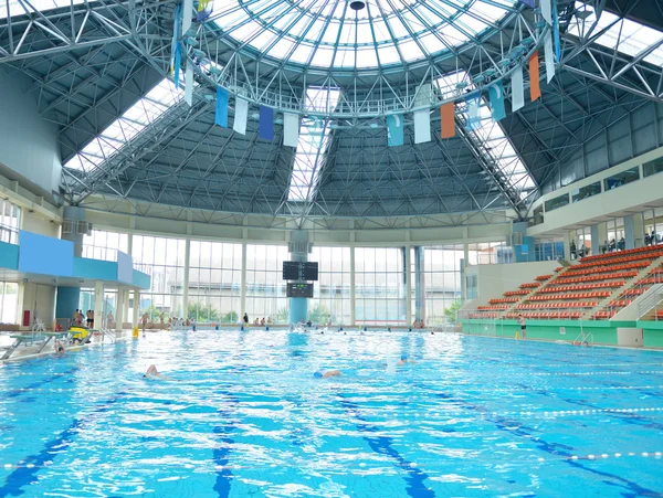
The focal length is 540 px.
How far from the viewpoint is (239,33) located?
27.3m

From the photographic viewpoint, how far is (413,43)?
28.5 m

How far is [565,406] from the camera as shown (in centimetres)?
869

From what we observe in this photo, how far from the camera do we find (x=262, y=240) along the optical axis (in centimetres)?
4928

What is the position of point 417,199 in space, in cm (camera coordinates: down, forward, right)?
(-431, 4647, 742)

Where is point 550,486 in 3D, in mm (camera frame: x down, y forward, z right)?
(2053, 4633, 1895)

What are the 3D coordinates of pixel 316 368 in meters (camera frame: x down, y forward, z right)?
(3.36, 15.10, -0.42)

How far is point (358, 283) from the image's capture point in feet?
167

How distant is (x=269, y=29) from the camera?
26594 millimetres

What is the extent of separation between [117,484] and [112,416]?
133 inches

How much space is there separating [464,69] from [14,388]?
1021 inches

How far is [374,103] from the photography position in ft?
112

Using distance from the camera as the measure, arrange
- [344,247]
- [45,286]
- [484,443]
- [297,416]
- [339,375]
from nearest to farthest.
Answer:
[484,443] < [297,416] < [339,375] < [45,286] < [344,247]

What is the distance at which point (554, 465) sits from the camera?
17.3 feet

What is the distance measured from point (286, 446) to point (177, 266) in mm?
42784

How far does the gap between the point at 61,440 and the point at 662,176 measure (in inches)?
1155

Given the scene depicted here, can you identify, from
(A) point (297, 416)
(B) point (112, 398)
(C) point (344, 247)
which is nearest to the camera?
(A) point (297, 416)

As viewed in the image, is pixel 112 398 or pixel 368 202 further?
pixel 368 202

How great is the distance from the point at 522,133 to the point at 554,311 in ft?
42.3

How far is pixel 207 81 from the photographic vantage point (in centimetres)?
2736

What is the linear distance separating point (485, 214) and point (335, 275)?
49.0 ft

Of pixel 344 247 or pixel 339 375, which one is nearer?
pixel 339 375

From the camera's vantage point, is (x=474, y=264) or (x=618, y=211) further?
(x=474, y=264)
